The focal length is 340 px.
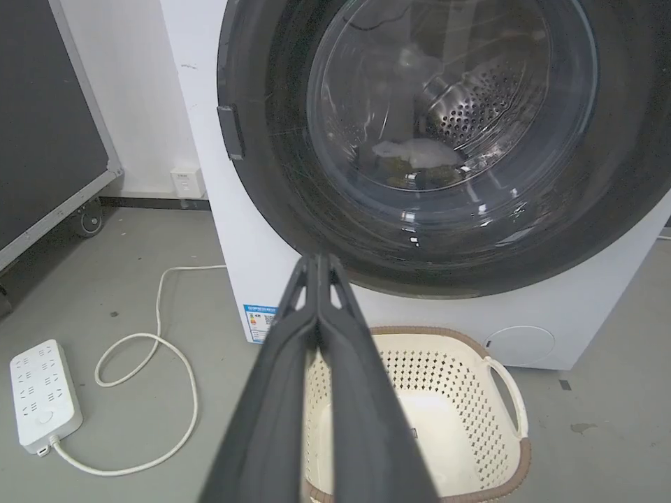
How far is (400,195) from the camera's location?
0.481m

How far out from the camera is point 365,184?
0.479 meters

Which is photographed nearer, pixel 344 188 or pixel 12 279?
pixel 344 188

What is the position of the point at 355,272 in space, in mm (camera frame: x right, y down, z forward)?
(27, 30, 488)

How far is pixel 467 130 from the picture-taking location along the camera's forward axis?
0.425 meters

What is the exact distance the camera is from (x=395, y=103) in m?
0.415

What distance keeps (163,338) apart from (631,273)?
862 millimetres

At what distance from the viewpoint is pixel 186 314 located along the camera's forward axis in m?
0.804

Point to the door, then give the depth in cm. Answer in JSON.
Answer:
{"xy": [451, 132], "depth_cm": 42.8}

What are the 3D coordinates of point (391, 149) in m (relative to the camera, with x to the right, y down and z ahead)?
(0.074, -0.135, 0.452)

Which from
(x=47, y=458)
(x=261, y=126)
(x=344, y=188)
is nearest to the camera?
(x=261, y=126)

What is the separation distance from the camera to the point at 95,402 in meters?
0.632

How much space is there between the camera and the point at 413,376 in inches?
23.90

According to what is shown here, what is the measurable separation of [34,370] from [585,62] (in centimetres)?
103.0

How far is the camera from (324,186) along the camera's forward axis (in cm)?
45.0

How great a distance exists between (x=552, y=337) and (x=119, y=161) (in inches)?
51.30

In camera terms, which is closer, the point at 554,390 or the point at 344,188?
the point at 344,188

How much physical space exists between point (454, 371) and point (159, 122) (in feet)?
3.457
